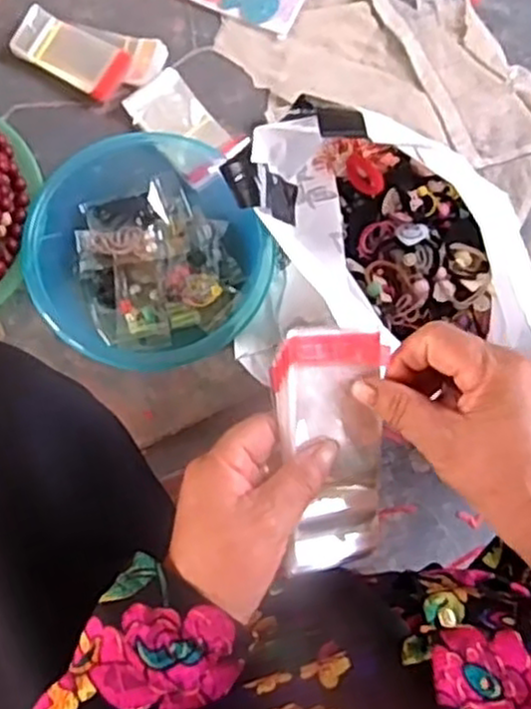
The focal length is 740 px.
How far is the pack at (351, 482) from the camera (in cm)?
38.8
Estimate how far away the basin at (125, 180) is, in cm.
71.0
